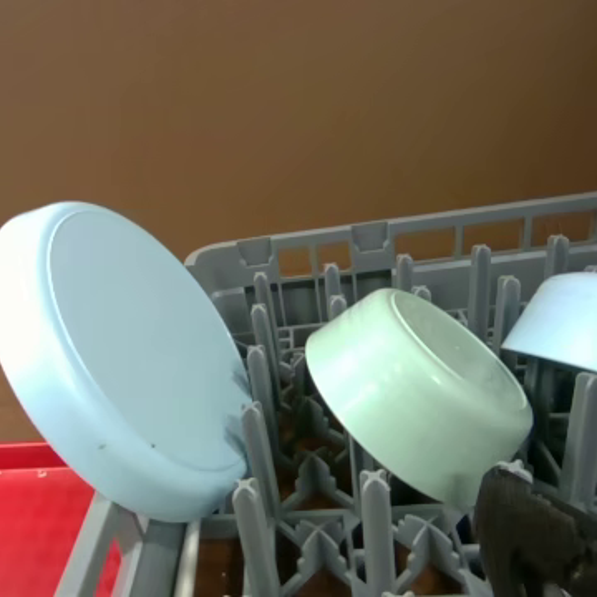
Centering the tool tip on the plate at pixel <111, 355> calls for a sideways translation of 4.8 cm to the left.
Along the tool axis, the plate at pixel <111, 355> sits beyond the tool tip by 13.0 cm.
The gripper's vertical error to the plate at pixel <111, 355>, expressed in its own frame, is 4.9 cm down.
